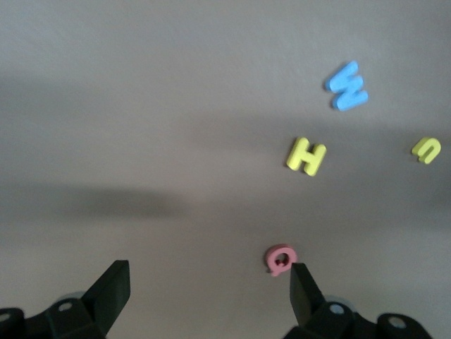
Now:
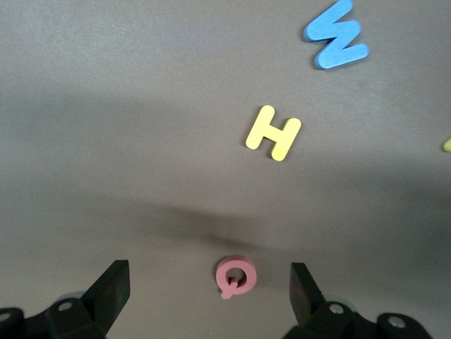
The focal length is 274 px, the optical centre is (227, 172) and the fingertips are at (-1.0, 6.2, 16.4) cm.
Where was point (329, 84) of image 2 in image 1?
[343, 120]
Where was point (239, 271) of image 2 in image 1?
[283, 254]
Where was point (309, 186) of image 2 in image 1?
[334, 193]
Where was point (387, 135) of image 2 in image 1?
[381, 152]
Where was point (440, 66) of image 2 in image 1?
[410, 104]
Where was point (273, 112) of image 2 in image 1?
[307, 142]
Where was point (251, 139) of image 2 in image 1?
[290, 161]
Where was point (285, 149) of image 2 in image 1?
[316, 167]
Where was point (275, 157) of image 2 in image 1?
[308, 173]
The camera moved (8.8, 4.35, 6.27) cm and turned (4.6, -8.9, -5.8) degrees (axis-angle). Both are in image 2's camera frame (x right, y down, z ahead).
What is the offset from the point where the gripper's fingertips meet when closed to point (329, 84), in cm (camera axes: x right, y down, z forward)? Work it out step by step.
In image 1: (343, 120)
Lens distortion: small
Without the rotation = (343, 120) rotated by (-4.6, 8.9, 5.8) degrees = (400, 154)
Disparity in x = 400 - 329 = 71 px
Pixels from centre = 400 - 227 = 173 px
Depth = (focal length * move right - pixels from centre * move ahead) / disparity = (274 * 8.8 - 173 * 6.27) / 71 = (2411.2 - 1084.71) / 71 = 1326.49 / 71 = 18.7 cm
Right of the camera = (x - centre x) * depth / focal length = (329 - 227) * 18.7 / 274 = 7.0 cm
Down from the camera = (y - centre y) * depth / focal length = (84 - 172) * 18.7 / 274 = -6.0 cm
From the fingertips = (right, down, depth) - fingertips = (7.0, -6.0, 18.7) - (-1.0, 6.2, 16.4) = (8.0, -12.2, 2.3) cm
If I closed now, would that point be between the fingertips? no
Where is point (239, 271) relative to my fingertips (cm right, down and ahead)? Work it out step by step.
In image 1: (283, 254)
Lens distortion: small
Without the rotation = (283, 254) rotated by (-4.6, 8.9, 5.8) degrees = (321, 291)
Disparity in x = 321 - 239 = 82 px
Pixels from centre = 321 - 227 = 94 px
Depth = (focal length * move right - pixels from centre * move ahead) / disparity = (274 * 8.8 - 94 * 6.27) / 82 = (2411.2 - 589.38) / 82 = 1821.82 / 82 = 22.2 cm
Right of the camera = (x - centre x) * depth / focal length = (239 - 227) * 22.2 / 274 = 1.0 cm
Down from the camera = (y - centre y) * depth / focal length = (271 - 172) * 22.2 / 274 = 8.0 cm
From the fingertips = (right, down, depth) - fingertips = (1.0, 8.0, 22.2) - (-1.0, 6.2, 16.4) = (2.0, 1.8, 5.8) cm
If I closed now, would that point be between the fingertips? no
